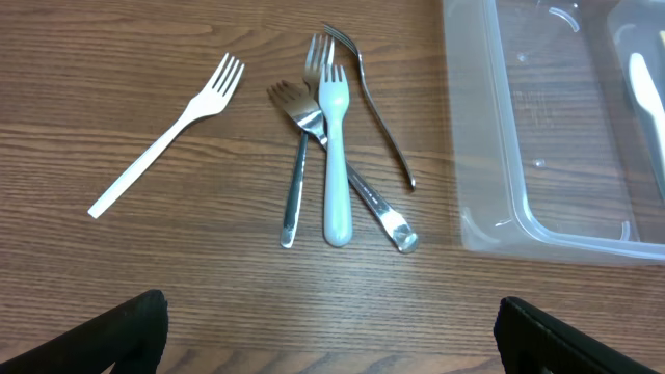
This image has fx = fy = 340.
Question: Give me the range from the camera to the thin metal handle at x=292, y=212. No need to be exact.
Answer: About 27 centimetres.

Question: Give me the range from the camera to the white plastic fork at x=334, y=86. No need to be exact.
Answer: About 29 centimetres.

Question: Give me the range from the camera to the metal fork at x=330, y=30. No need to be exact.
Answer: About 33 centimetres.

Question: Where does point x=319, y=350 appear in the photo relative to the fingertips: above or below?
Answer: Below.

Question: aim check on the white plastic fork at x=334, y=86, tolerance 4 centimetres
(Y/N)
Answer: Y.

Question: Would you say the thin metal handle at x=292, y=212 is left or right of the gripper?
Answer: Left.

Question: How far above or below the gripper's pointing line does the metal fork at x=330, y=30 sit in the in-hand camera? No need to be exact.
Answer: Up 7 centimetres.

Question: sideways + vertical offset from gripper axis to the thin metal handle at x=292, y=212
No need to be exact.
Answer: Left 3 centimetres, down 6 centimetres.

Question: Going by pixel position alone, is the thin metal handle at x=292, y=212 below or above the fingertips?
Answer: Above.

